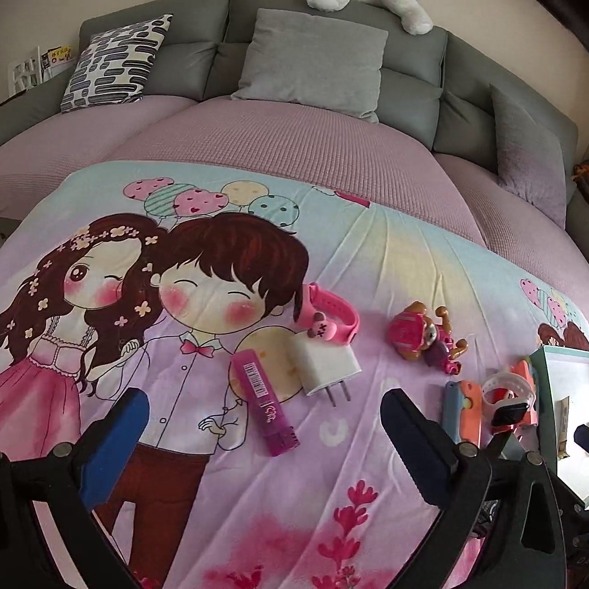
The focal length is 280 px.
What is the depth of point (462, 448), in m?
0.06
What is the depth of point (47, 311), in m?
0.20
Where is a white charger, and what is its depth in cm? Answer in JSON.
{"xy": [325, 362], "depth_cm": 18.5}
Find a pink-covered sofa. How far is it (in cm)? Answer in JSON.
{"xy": [286, 132], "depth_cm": 45.7}
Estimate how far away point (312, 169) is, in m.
0.39
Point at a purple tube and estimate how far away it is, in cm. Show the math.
Pixel: (264, 403)
Edges: (251, 407), (276, 396)
Apparent size = sqrt((276 - 251)^2 + (407 - 396)^2) = 27 px
Actual size: about 1.9 cm
Depth = focal length * actual size / apparent size = 280 * 1.9 / 27 = 19.7 cm
